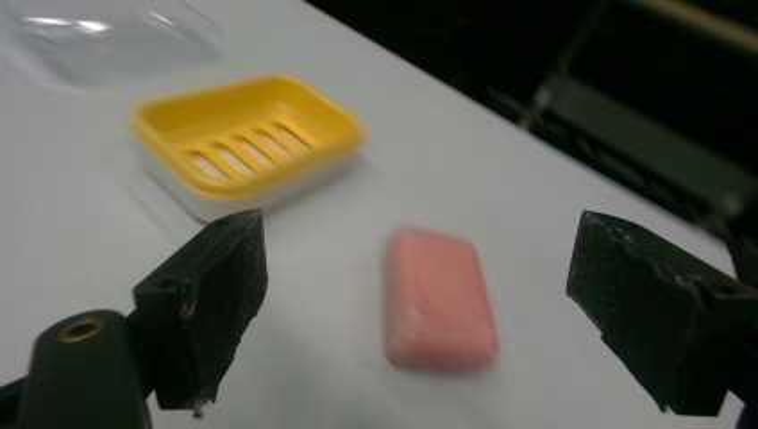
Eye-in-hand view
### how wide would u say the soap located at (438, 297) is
5 centimetres

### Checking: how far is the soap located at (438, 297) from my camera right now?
20 centimetres

